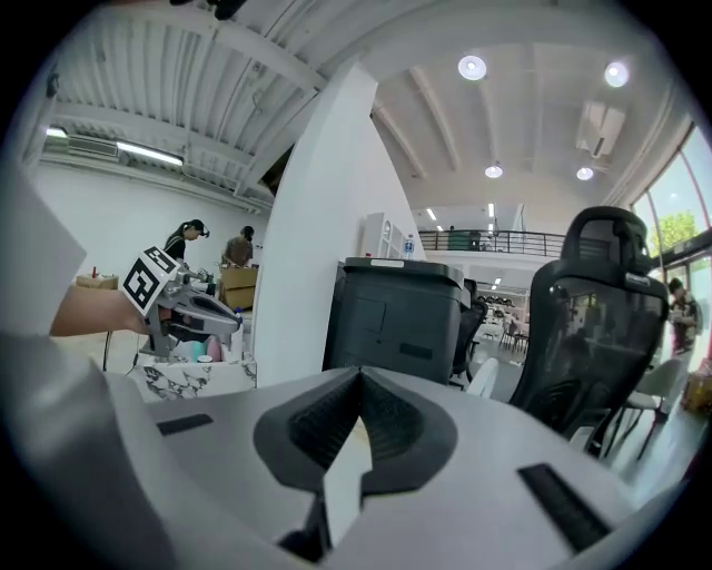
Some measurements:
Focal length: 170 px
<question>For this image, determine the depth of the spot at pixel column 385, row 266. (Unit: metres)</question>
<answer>About 0.602m.</answer>
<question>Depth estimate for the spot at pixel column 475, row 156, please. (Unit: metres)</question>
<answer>About 3.861m.</answer>
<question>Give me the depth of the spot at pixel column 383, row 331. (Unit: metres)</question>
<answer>About 0.641m.</answer>
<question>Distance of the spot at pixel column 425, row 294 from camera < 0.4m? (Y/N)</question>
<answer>N.</answer>
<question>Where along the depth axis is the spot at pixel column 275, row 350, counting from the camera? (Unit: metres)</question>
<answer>About 0.569m.</answer>
